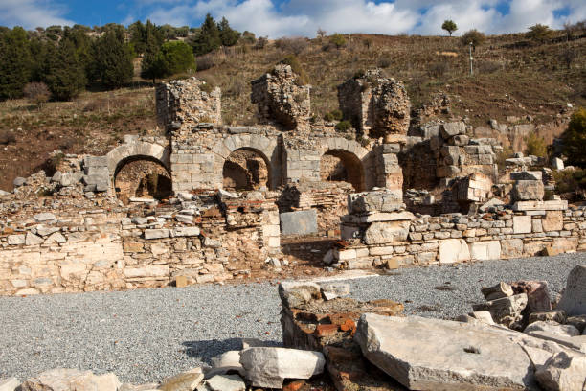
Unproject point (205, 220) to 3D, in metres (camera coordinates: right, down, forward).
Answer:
(-1.55, 0.45, 7.34)

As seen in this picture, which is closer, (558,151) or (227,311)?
(227,311)

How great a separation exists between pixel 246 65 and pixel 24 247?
132 ft

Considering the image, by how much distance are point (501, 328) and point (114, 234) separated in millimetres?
5821

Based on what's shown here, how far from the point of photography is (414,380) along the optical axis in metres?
2.08

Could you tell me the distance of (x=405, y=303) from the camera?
506 cm

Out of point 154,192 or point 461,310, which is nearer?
point 461,310

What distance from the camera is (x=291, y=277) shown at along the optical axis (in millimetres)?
7141

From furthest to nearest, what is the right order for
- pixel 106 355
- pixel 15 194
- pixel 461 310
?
pixel 15 194
pixel 461 310
pixel 106 355

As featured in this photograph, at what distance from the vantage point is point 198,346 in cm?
383

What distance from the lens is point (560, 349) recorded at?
2.42m

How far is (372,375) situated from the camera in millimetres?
2381

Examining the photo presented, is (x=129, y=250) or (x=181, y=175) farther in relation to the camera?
(x=181, y=175)

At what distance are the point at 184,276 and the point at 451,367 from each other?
18.0 ft

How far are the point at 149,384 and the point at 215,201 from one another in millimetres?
5820

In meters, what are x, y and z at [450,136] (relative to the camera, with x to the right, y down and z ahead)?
(5.54, -2.07, 14.63)

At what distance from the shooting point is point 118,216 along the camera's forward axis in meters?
11.0

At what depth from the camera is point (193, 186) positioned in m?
15.1

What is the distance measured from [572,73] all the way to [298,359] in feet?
142

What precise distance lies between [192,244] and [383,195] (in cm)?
358

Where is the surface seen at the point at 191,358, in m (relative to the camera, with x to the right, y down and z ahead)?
(-0.86, 1.39, 3.54)

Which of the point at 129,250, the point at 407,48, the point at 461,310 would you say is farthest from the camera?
the point at 407,48

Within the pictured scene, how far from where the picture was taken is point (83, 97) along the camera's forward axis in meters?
40.6
